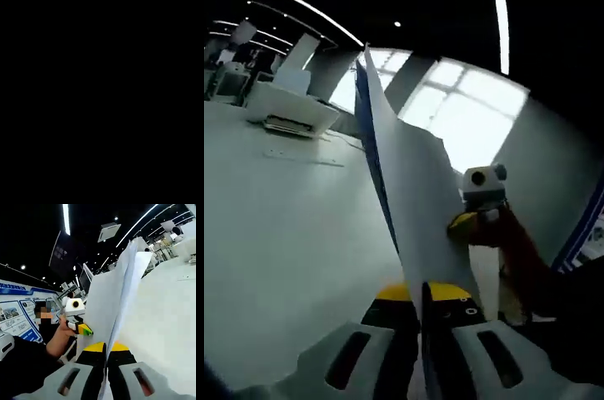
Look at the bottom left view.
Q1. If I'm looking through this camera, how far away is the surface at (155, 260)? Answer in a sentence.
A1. In this image, the depth of the surface at (155, 260) is roughly 88.5 inches.

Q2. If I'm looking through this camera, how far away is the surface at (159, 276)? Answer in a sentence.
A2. In this image, the depth of the surface at (159, 276) is roughly 18.3 inches.

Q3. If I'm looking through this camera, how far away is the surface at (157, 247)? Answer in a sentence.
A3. In this image, the depth of the surface at (157, 247) is roughly 84.9 inches.

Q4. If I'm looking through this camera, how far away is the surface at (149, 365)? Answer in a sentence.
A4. In this image, the depth of the surface at (149, 365) is roughly 4.3 inches.

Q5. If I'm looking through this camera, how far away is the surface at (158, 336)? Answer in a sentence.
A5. In this image, the depth of the surface at (158, 336) is roughly 6.2 inches.

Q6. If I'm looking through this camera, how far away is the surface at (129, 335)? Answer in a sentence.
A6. In this image, the depth of the surface at (129, 335) is roughly 9.2 inches.

